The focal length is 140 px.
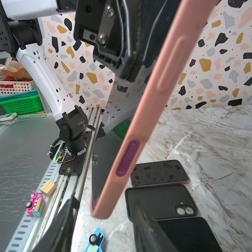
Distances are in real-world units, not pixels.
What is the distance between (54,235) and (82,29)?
157mm

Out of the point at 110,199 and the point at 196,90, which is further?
the point at 196,90

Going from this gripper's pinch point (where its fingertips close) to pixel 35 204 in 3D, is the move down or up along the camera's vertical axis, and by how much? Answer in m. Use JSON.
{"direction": "down", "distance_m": 0.124}

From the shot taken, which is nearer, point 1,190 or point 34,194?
point 34,194

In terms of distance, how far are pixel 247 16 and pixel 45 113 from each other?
0.94 metres

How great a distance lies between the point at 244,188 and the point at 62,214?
0.45 metres

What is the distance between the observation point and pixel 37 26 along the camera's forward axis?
33.7 centimetres

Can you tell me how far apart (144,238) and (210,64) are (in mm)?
748

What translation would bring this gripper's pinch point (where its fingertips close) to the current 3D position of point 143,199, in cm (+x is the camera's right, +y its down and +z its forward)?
(5.5, 11.5, 25.8)

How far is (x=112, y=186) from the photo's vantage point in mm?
73

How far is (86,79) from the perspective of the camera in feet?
2.20

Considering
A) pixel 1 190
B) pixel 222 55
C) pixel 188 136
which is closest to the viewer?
pixel 1 190

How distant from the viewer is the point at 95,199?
3.34 inches

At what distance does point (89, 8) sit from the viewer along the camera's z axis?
12.4 cm

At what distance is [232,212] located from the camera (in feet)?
1.12

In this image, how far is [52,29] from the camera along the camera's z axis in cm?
55.9

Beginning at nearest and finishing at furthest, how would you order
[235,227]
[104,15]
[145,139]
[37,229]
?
[145,139]
[104,15]
[37,229]
[235,227]

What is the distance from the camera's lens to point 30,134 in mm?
565

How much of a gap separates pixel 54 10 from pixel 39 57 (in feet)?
0.54

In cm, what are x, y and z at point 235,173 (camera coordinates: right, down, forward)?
(27.6, 11.5, 41.9)

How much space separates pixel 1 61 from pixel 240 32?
111.9 cm

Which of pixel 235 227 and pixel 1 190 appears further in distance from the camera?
pixel 1 190

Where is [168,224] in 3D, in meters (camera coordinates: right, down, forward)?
(0.083, 0.189, 0.311)

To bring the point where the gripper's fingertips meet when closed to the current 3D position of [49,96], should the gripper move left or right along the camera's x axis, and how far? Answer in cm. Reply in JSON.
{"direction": "left", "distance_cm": 19.8}

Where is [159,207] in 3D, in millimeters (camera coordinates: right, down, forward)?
(70, 172, 336)

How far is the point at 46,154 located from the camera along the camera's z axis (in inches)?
18.53

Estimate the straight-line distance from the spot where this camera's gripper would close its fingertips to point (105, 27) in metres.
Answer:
0.13
